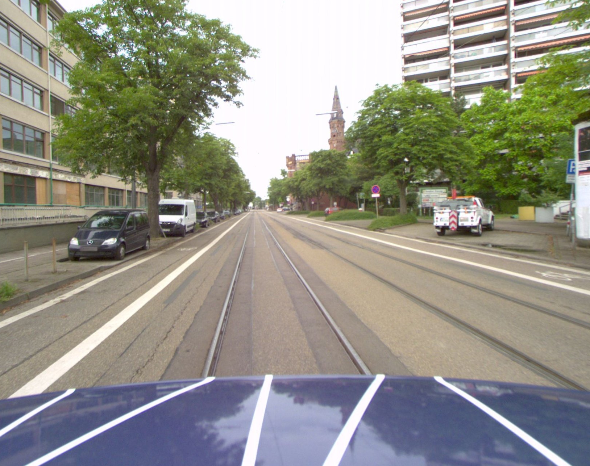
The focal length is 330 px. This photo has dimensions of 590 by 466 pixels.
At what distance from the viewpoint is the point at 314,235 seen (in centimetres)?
1920

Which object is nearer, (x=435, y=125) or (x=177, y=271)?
(x=177, y=271)

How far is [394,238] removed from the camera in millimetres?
17560

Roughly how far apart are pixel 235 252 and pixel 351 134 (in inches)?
696

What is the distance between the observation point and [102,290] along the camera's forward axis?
7178 millimetres

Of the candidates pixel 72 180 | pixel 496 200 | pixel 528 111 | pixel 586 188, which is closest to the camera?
pixel 586 188

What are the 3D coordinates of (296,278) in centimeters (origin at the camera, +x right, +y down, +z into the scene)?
(-1, 108, 814)

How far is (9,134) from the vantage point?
2698cm

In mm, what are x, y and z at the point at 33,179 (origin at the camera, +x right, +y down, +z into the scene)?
(-22838, -4614, 26731)

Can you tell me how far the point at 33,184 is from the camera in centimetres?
2760

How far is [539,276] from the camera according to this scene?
8.24 meters

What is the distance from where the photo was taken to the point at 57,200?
1156 inches

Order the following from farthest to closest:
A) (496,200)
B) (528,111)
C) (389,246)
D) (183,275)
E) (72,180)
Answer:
(496,200) → (72,180) → (528,111) → (389,246) → (183,275)

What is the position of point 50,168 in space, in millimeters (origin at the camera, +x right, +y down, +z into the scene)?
(-22011, -5731, 27703)

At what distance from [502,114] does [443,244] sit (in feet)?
70.4

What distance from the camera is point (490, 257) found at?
11.3 metres

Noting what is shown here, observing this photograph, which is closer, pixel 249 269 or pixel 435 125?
pixel 249 269

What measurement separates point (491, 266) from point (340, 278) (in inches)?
175

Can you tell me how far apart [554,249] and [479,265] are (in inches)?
188

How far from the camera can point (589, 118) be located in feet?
34.4

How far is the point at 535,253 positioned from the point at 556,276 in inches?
152

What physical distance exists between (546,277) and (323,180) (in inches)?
1672

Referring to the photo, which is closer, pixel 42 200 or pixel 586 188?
pixel 586 188
